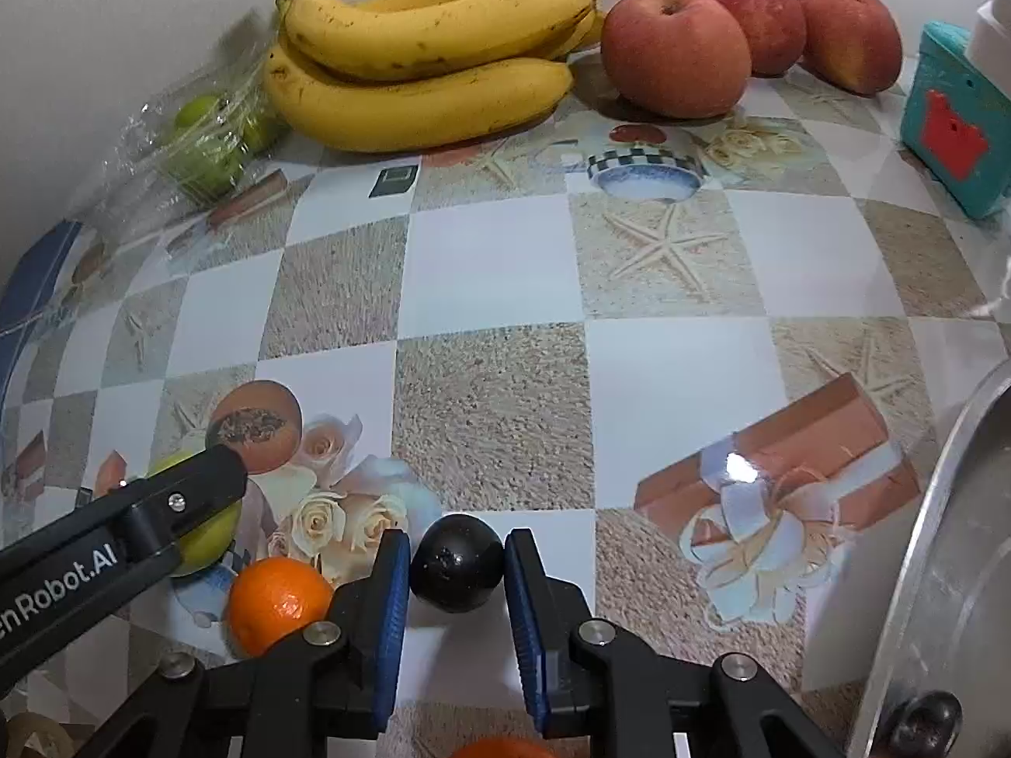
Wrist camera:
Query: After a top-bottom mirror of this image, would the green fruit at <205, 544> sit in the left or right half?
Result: left
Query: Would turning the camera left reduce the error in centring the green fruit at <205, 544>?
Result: yes
